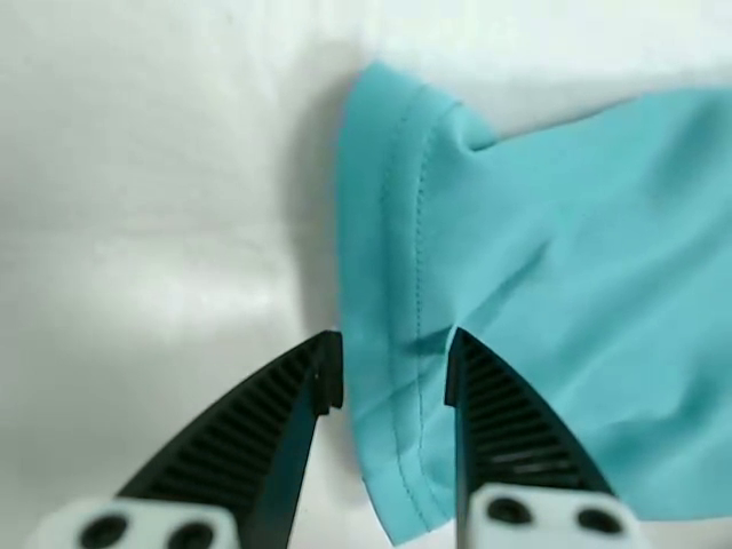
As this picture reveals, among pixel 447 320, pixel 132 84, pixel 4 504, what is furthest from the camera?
pixel 4 504

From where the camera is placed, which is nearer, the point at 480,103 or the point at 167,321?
the point at 480,103

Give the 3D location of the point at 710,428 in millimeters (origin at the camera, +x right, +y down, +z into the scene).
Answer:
(112, 50, 168)

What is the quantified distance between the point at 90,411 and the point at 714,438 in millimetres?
201

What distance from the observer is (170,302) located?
140 millimetres

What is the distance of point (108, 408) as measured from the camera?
0.159m

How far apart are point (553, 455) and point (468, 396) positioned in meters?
0.020

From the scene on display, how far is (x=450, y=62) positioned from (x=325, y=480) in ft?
0.465

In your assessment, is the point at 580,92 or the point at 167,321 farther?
the point at 167,321

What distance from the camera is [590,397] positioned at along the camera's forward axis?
159 millimetres

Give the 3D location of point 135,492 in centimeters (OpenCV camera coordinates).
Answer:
(-3.6, 3.4, 8.0)

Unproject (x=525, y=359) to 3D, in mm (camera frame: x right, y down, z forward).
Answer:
(46, 24, 149)

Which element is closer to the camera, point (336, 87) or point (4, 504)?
point (336, 87)

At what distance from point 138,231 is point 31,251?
0.028 m

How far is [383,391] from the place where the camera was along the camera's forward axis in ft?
0.480

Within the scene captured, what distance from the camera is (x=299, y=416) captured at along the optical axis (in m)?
0.104

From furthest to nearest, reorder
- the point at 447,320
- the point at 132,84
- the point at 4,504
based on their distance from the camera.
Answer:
the point at 4,504 → the point at 447,320 → the point at 132,84

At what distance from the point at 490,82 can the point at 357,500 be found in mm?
148

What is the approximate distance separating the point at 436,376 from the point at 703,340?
8.0 centimetres

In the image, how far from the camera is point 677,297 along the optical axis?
142mm

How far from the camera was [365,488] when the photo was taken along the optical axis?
185 mm

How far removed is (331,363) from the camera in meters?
0.123

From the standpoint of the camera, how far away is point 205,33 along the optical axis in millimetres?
106
